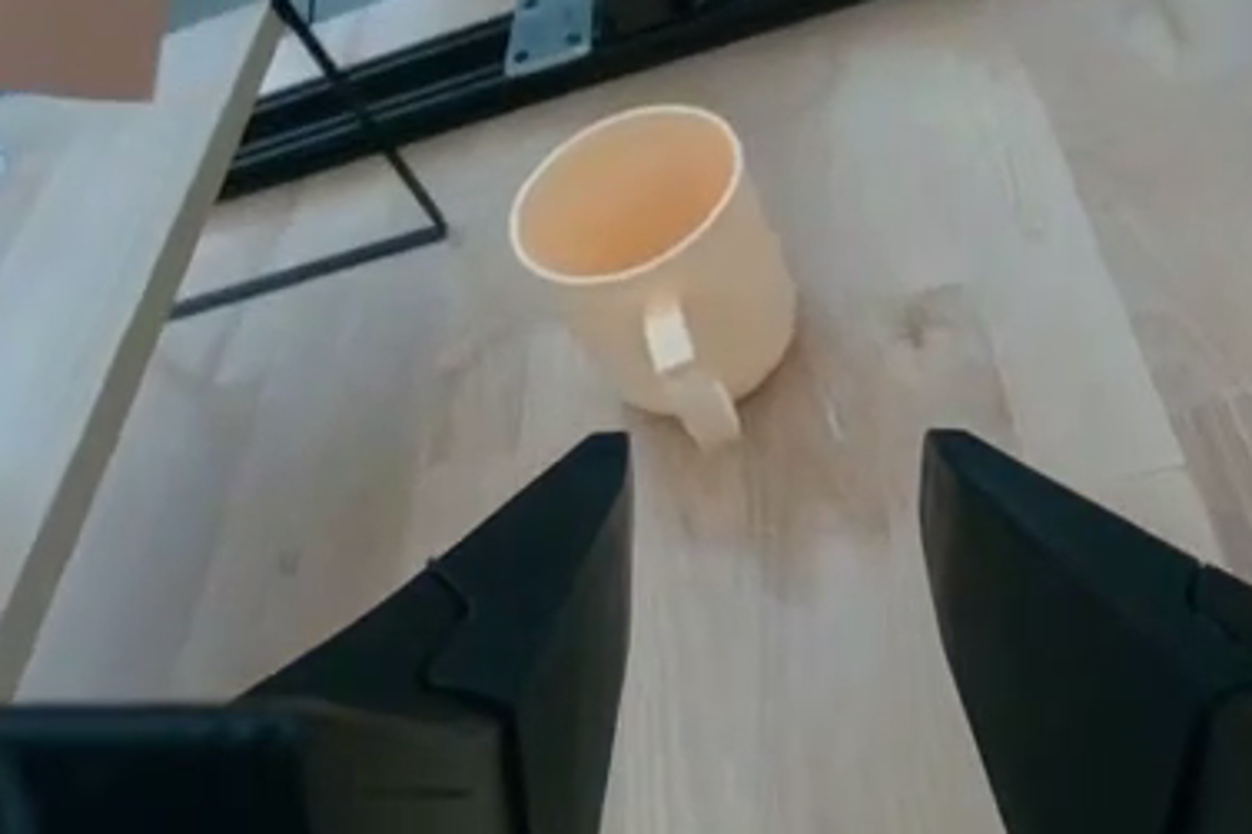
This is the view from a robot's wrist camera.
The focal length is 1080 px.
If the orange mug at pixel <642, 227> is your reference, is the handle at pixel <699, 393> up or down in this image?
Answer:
down
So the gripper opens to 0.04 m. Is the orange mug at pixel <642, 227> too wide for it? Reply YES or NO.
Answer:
YES
